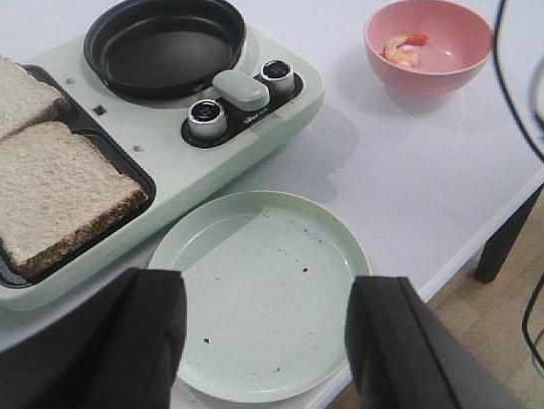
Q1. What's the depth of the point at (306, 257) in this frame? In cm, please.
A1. ~42.9 centimetres.

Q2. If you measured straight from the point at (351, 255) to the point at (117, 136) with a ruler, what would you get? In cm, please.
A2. ~23.7 centimetres.

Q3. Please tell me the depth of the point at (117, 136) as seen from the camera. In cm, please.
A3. ~45.2 centimetres.

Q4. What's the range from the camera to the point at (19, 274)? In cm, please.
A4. ~37.1 centimetres.

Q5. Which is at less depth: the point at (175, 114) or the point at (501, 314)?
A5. The point at (175, 114).

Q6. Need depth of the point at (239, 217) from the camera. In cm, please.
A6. ~45.7 centimetres.

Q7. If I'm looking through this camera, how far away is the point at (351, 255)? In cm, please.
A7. ~42.2 centimetres.

